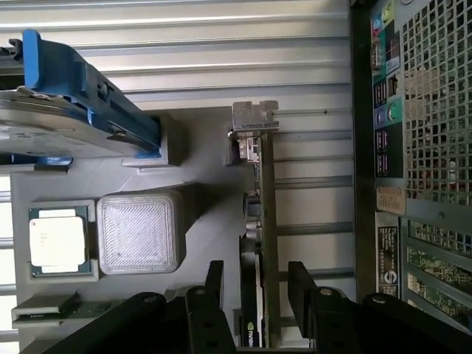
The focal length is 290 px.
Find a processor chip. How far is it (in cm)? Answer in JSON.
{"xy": [58, 239], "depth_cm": 22.3}
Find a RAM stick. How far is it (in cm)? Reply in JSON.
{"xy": [82, 310], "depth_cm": 22.6}
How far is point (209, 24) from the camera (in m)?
0.24
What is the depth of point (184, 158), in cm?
23.8
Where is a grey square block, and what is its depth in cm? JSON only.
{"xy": [141, 232], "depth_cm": 10.0}
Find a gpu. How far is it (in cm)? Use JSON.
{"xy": [258, 214], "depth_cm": 16.8}
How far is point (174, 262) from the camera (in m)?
0.10
